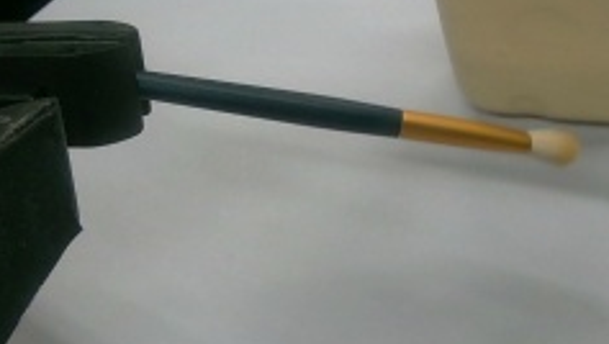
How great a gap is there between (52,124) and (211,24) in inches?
12.13

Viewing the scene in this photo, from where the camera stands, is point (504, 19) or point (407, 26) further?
point (407, 26)

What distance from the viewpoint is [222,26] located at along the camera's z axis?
1.201ft

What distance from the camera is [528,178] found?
0.209 metres

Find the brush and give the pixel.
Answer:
[353,119]

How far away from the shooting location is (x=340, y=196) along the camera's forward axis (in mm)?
234

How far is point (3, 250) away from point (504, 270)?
0.518 feet

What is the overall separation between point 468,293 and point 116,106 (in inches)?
5.09

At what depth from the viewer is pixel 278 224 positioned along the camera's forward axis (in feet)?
0.771

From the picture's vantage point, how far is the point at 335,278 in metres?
0.209

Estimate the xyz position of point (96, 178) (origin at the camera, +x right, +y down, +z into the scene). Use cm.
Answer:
(-11.1, 0.3, 30.0)

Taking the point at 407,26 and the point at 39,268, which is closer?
the point at 39,268

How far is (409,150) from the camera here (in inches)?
9.38

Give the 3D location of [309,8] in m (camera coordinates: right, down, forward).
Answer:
(0.003, -0.104, 0.347)

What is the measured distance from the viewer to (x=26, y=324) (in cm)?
24.6

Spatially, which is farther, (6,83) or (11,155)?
(6,83)

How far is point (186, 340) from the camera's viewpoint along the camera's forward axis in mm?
213
